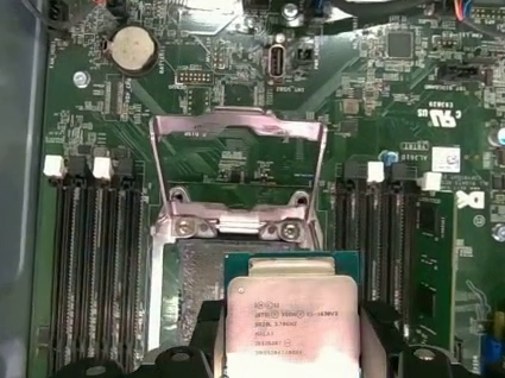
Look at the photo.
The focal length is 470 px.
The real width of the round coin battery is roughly 0.023 m.
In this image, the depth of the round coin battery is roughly 0.211 m.
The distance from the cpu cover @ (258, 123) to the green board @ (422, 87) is 0.078 m.
